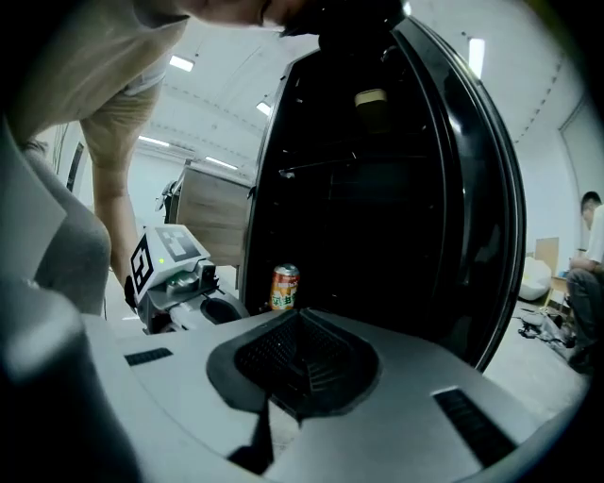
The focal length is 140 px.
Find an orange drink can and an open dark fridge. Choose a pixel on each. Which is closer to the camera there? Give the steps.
Orange drink can: pixel (284, 287), depth ~ 31.9 cm
Open dark fridge: pixel (377, 188), depth ~ 43.1 cm
Depths: 31.9 < 43.1
Closer: orange drink can
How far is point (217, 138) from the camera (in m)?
3.269
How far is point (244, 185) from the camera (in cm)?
96.0
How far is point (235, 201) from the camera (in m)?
0.928
